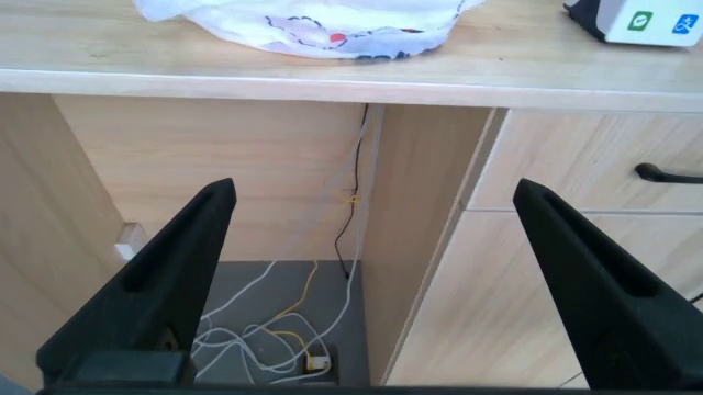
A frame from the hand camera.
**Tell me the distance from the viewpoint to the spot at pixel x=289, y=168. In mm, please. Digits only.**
948

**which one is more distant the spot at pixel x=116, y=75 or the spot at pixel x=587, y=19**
spot at pixel x=587, y=19

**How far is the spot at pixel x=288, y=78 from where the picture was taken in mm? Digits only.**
273

